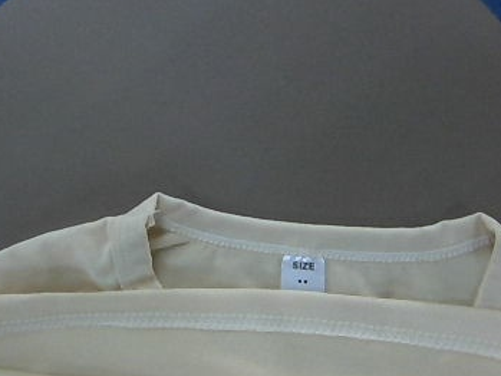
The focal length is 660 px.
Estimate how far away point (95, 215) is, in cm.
32.9
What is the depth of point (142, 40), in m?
0.34
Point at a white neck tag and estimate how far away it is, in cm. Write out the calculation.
Location: (302, 273)
Endpoints: (281, 271), (323, 274)
Span in pixels = √((323 - 281)² + (274 - 271)²) = 42 px
Actual span ≈ 1.9 cm
Distance = focal length · actual span / span in pixels = 660 · 1.9 / 42 = 29.9 cm
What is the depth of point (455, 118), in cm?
31.8
